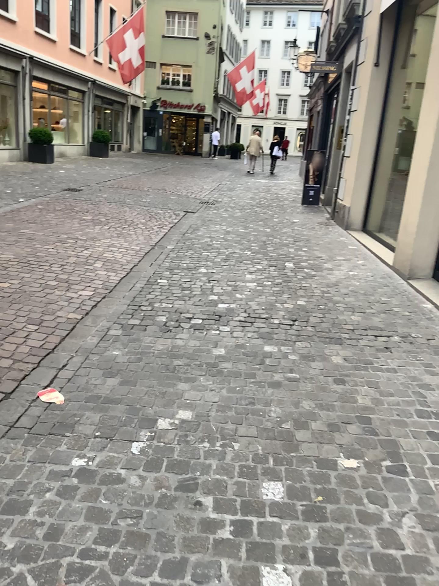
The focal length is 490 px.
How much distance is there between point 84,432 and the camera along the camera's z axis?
7.53ft

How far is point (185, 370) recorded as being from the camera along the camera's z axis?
118 inches

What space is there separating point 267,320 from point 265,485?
1960 millimetres

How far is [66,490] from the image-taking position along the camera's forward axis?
6.30 feet

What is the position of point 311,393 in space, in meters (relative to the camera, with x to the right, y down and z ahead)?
(0.53, 0.61, 2.78)

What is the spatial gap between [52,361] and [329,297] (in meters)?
2.59

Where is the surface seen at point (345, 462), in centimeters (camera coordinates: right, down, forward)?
(57, 79, 218)

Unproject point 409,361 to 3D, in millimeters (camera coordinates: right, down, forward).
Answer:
(1280, 504, 3270)

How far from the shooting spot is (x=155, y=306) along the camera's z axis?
13.2 ft

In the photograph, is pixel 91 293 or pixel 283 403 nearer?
pixel 283 403

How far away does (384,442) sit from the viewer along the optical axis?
2354 mm

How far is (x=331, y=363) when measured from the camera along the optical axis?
125 inches

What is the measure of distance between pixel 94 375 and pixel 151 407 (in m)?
0.50

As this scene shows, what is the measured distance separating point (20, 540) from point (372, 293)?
3.94 meters

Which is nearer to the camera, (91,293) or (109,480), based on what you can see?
(109,480)

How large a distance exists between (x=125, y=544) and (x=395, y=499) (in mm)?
1074

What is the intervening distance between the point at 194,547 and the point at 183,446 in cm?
59

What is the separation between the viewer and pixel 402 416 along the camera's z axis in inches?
102

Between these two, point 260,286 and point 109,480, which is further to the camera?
point 260,286

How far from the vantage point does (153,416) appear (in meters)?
2.47

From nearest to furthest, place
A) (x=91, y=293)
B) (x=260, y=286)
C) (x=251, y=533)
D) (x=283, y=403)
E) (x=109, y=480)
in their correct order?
1. (x=251, y=533)
2. (x=109, y=480)
3. (x=283, y=403)
4. (x=91, y=293)
5. (x=260, y=286)

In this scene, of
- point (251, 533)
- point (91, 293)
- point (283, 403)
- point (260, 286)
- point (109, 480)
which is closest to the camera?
point (251, 533)

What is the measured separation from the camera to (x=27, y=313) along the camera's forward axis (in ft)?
12.0
